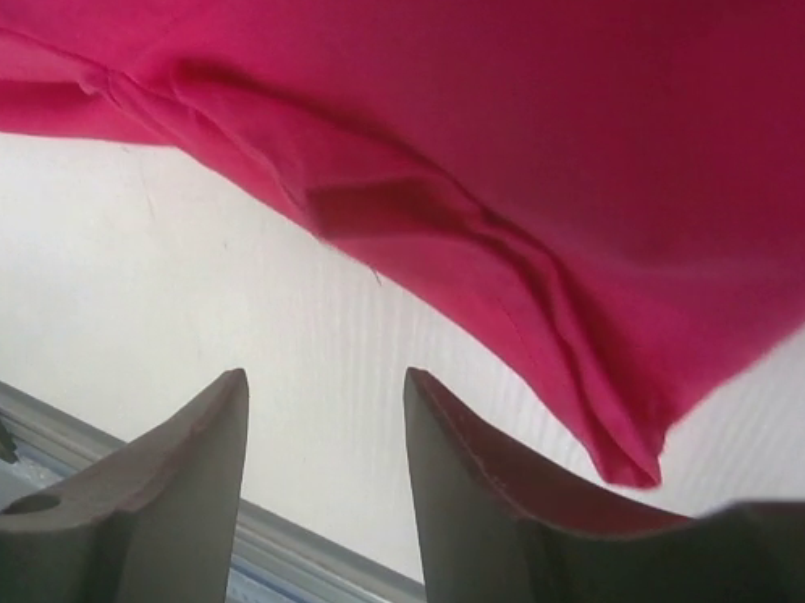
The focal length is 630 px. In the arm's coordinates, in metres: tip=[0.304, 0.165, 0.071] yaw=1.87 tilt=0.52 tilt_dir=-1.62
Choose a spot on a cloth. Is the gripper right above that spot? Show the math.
Cloth: at (560, 123)
Going straight down, the gripper lands at: (403, 281)
Gap right in the picture ≈ 0.033 m
Gap up in the picture ≈ 0.056 m
Picture right, in the arm's axes = (cos(yaw), sin(yaw)) = (cos(1.87), sin(1.87)) = (-0.295, 0.956)
Picture up, in the arm's axes = (-sin(yaw), cos(yaw)) = (-0.956, -0.295)
Move = gap right × picture right + gap up × picture up = 0.033 × (-0.295, 0.956) + 0.056 × (-0.956, -0.295) = (-0.063, 0.015) m
Goal = tip + move = (0.304, 0.165) + (-0.063, 0.015) = (0.241, 0.180) m
Length of the move = √((-0.063)² + 0.015²) = 0.065 m
Lined up (within 0.02 m)? 0.065 ≥ 0.02, so no
